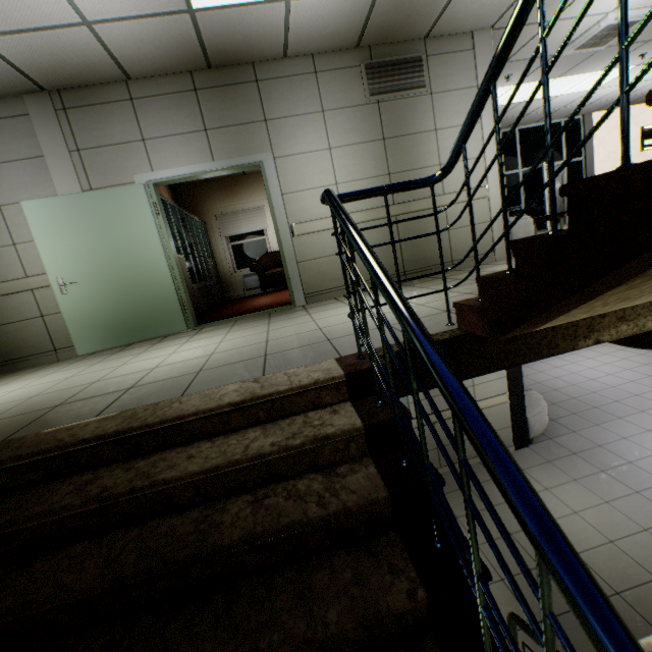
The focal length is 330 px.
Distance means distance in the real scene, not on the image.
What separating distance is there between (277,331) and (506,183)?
34.5ft

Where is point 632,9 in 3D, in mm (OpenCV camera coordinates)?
(4677, -4833, 4980)

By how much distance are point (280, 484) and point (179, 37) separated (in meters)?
4.67

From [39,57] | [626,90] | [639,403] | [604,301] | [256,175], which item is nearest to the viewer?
[626,90]

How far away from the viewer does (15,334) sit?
14.6 feet

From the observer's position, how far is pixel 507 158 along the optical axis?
10281 mm

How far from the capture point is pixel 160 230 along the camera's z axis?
448 centimetres

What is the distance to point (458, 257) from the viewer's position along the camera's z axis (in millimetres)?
5246

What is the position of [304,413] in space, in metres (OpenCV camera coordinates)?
(-0.12, 0.48, 1.80)

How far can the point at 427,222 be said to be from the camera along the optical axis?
5070 millimetres

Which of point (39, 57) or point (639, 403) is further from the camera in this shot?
point (639, 403)

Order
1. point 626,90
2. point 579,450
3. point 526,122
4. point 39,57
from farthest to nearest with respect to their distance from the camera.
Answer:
point 526,122, point 579,450, point 39,57, point 626,90

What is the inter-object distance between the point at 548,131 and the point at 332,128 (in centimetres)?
398

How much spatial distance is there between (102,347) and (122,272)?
1074 millimetres

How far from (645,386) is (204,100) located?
32.9ft

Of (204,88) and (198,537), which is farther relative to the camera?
(204,88)

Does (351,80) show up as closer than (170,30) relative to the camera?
No

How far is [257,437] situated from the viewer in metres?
1.64

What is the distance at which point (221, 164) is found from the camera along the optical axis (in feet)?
14.7

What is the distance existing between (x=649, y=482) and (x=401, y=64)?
702cm

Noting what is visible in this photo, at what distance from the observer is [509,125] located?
9805mm

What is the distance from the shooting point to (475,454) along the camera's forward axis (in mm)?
5934

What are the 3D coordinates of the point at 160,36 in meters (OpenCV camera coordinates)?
(-1.80, -3.14, 3.54)
